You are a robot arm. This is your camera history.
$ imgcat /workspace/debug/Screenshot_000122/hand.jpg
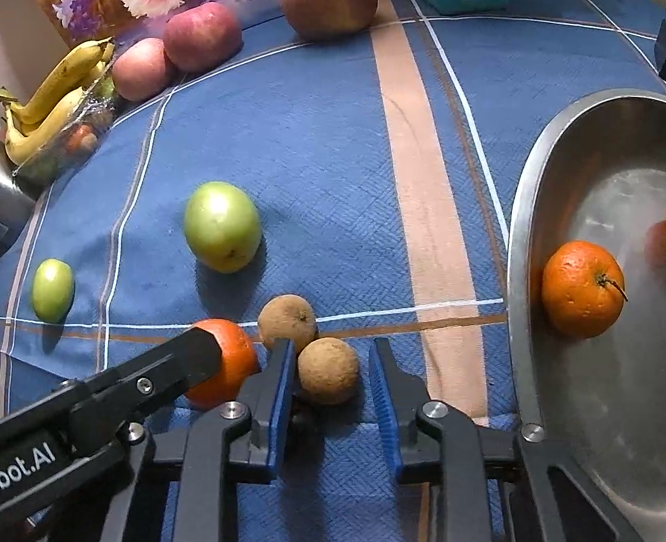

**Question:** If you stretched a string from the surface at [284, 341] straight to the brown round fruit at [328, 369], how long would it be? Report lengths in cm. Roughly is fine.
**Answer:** 2 centimetres

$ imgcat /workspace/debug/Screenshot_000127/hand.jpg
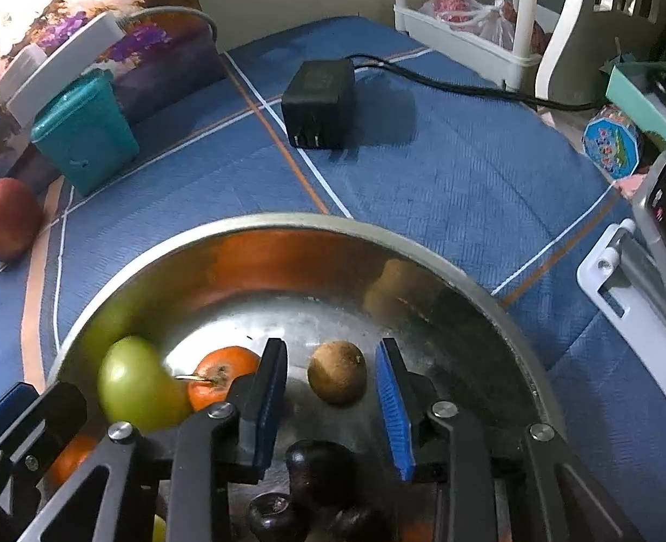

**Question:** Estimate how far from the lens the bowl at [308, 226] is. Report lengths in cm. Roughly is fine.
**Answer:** 14 centimetres

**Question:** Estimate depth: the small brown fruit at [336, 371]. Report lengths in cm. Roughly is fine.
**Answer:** 12 centimetres

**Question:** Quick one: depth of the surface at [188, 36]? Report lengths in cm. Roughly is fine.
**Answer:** 24 centimetres

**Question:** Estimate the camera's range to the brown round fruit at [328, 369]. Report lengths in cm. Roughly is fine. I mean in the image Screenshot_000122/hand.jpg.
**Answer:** 12 centimetres

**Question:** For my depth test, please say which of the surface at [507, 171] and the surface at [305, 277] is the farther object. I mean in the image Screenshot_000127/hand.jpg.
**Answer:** the surface at [507, 171]

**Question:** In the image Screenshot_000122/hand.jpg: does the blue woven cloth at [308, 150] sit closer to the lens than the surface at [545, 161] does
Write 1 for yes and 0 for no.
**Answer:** 0

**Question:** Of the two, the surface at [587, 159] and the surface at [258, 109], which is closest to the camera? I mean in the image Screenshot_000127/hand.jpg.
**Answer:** the surface at [587, 159]

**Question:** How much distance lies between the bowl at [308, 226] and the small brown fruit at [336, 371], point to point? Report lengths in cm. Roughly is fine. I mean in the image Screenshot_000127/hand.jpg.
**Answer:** 6 centimetres

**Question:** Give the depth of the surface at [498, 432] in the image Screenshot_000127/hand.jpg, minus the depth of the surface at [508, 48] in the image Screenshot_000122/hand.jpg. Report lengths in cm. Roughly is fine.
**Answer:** -9 centimetres

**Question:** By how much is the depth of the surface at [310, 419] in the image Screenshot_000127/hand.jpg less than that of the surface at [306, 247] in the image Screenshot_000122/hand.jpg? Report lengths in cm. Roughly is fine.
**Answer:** 2 centimetres

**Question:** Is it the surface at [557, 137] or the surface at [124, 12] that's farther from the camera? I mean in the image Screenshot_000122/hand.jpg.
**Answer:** the surface at [124, 12]

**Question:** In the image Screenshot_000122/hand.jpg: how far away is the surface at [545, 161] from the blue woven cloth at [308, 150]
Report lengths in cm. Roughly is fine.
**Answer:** 12 centimetres

